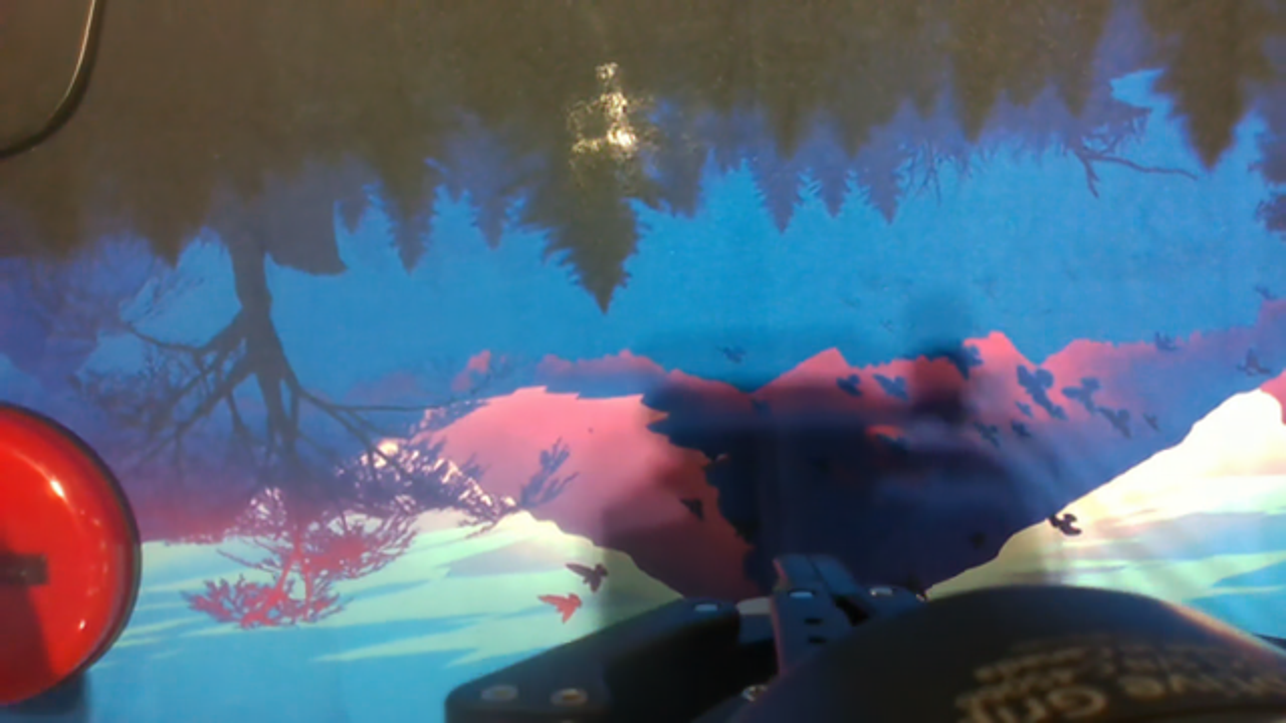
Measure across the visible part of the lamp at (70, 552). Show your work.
Real span ~ 11.3 cm
Edge pixels: (70, 432), (70, 677)
Span in the image = 677 - 432 = 245 px
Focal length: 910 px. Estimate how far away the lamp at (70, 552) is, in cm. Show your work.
Distance from the camera = focal length * real span / span in the image = 910 * 11.3 / 245 = 42.0 cm
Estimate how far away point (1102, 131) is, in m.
0.409
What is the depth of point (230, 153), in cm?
40.5
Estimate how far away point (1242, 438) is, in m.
0.432
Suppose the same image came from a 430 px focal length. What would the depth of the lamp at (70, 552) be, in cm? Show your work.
Distance from the camera = focal length * real span / span in the image = 430 * 11.3 / 245 = 19.8 cm
